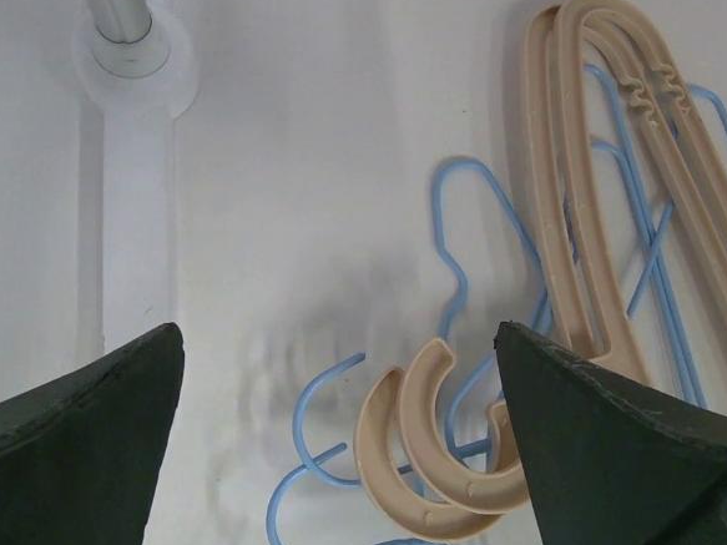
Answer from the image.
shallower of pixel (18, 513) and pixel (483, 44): pixel (18, 513)
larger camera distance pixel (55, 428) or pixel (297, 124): pixel (297, 124)
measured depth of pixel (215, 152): 281 millimetres
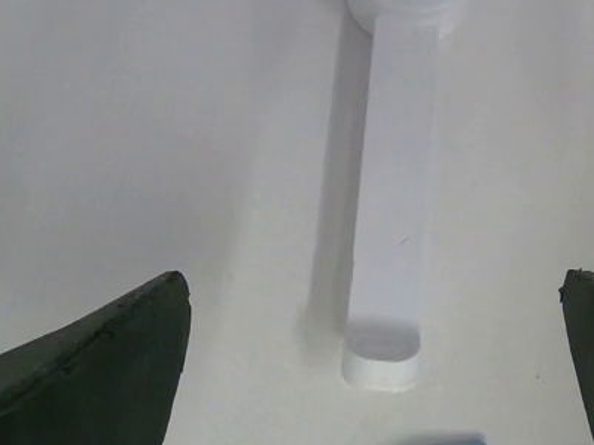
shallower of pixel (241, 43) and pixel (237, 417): pixel (237, 417)
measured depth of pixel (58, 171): 296 millimetres
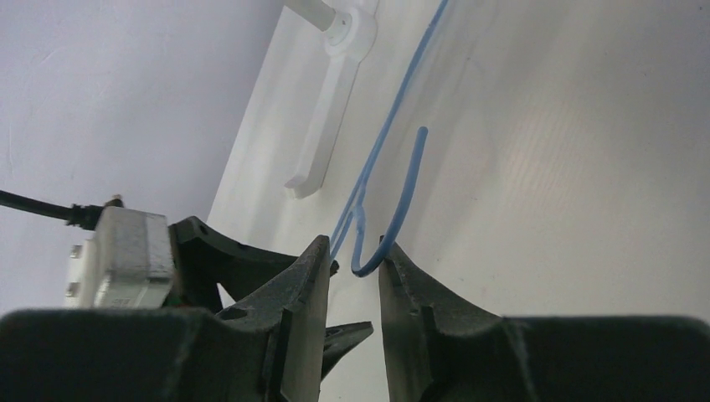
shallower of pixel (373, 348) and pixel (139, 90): pixel (373, 348)
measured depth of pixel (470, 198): 242 millimetres
